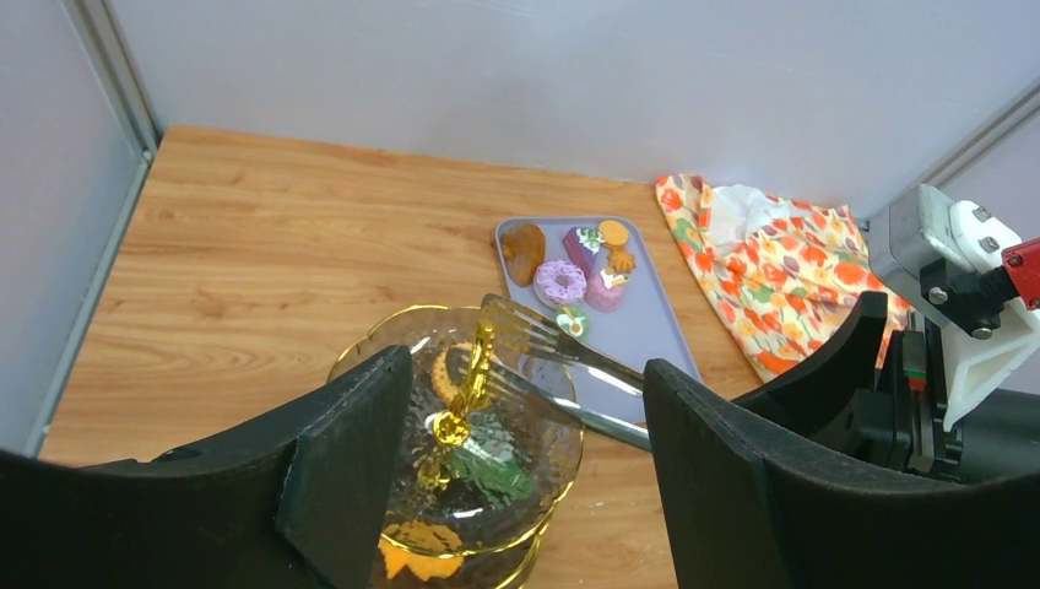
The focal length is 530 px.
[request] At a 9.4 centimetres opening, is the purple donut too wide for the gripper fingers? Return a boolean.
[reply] false
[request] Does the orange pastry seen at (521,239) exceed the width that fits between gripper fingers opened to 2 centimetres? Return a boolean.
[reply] true
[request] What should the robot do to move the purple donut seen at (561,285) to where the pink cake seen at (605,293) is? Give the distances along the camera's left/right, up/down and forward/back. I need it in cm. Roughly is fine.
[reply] 6 centimetres to the right, 1 centimetre down, 0 centimetres forward
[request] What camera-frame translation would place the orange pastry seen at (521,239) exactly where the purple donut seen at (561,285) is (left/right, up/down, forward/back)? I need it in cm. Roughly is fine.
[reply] 5 centimetres to the right, 6 centimetres down, 3 centimetres back
